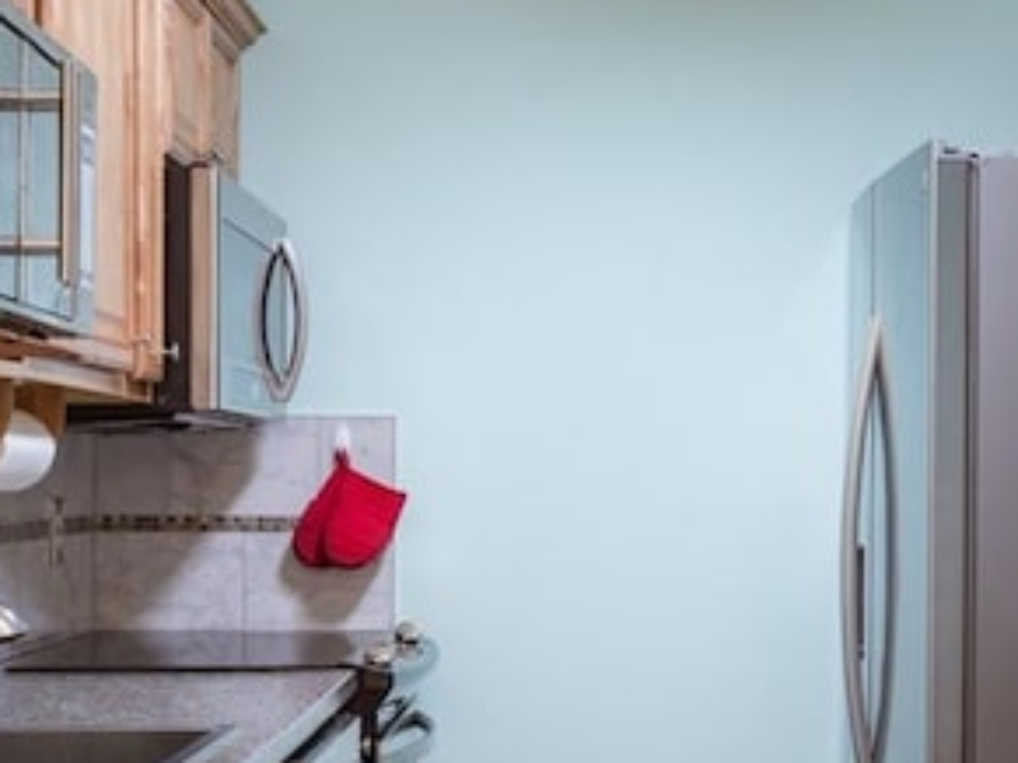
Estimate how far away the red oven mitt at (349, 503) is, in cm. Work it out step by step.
Endpoints: (359, 466), (302, 566)
True size ≈ 23.5 cm
Apparent size = sqrt((359 - 302)^2 + (566 - 466)^2) = 115 px
Focal length ≈ 1590 px
Depth = focal length * true size / apparent size = 1590 * 23.5 / 115 = 324.9 cm
